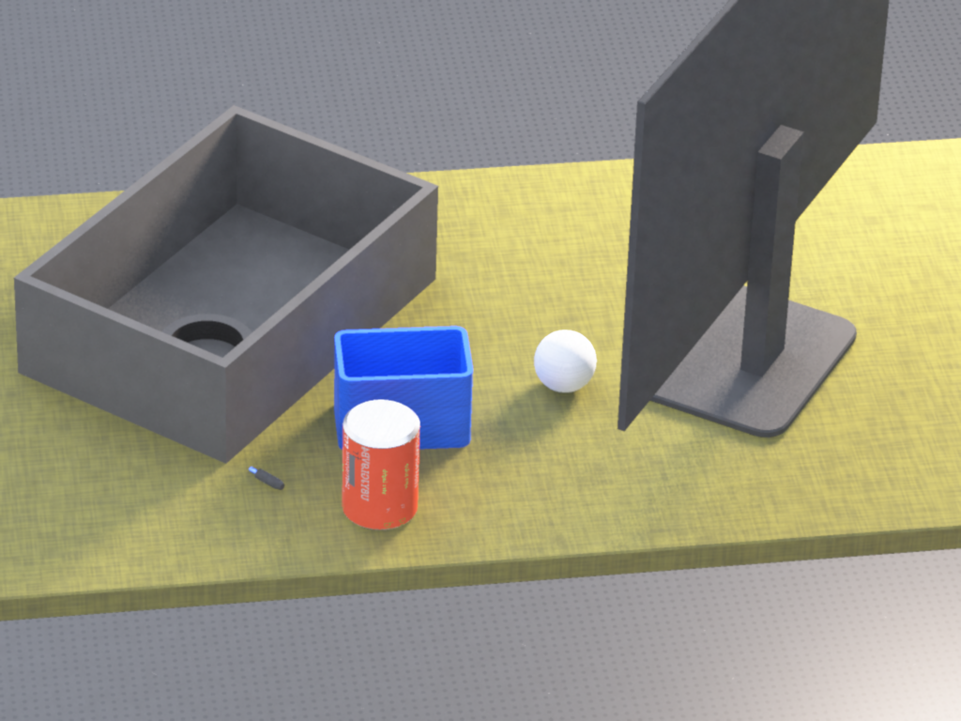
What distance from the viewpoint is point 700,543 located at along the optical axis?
13.791ft

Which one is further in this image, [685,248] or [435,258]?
[435,258]

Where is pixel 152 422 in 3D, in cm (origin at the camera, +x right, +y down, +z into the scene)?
(-32.8, 6.2, 431.2)

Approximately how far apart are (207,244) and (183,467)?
375 millimetres

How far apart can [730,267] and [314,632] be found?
3.141ft

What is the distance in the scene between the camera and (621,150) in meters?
5.843

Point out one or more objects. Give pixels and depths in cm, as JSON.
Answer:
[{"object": "monitor", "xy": [740, 207], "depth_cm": 425.9}, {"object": "ball", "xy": [565, 361], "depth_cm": 434.7}]

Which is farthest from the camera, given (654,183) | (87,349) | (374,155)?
(374,155)

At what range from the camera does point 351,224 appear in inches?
179.18

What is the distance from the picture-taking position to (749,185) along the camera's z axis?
426.1cm

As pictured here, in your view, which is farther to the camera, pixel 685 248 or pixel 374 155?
pixel 374 155

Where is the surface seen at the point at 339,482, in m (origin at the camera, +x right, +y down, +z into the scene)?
(-0.140, 0.120, 4.263)

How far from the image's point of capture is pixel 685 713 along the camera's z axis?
4935 mm

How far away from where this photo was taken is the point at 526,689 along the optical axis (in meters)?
4.961

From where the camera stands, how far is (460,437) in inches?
169.46

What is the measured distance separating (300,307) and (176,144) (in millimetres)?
1561

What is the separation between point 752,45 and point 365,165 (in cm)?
53.0

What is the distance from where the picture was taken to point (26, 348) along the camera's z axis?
14.311ft
